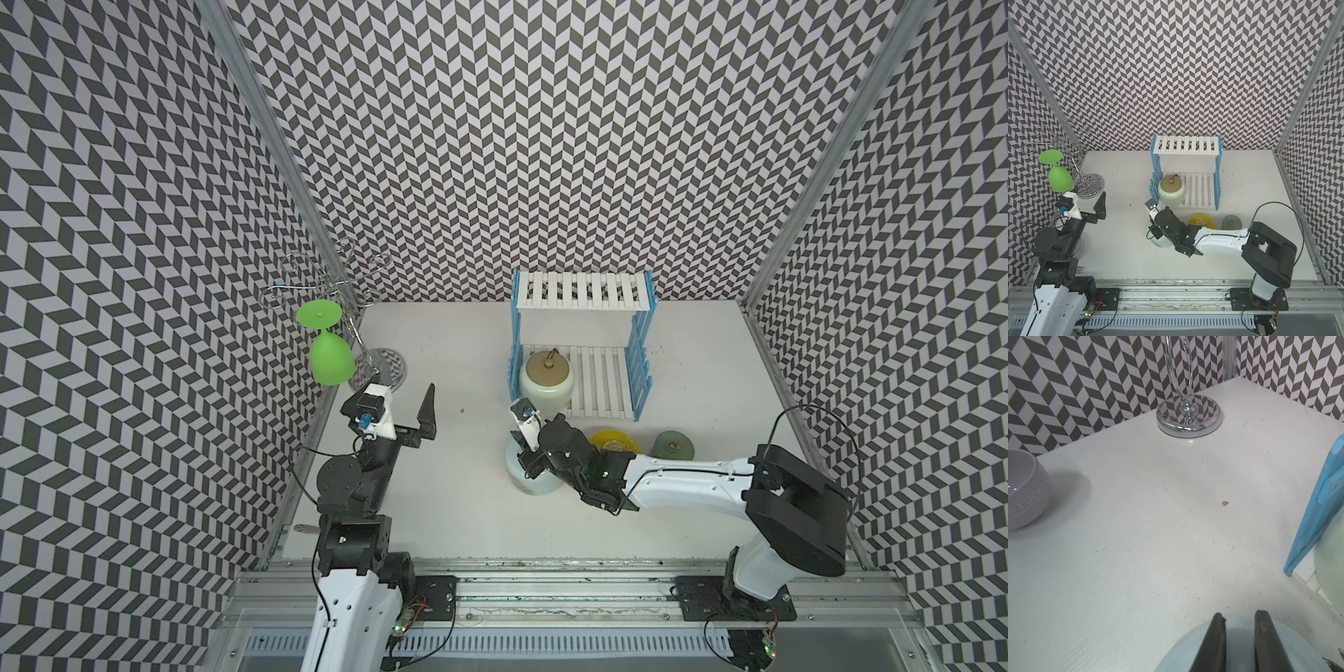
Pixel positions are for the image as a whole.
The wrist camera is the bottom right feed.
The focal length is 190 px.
Q1. how far away is point (1126,554) from the camera in this shot
(in mm)
A1. 277 mm.

Q2. How do point (1128,554) and point (1056,429) compare, which is closer to the camera?
A2. Should be point (1128,554).

Q3. Range to point (1124,530)? (in mm)
A3. About 301 mm.

Q4. How far is point (1129,431) from where the picture was taken? (in mm)
A4. The depth is 458 mm.

Q5. Between point (1032,462) and point (1056,429), how far is it? (in mm)
A5. Straight line: 203 mm.

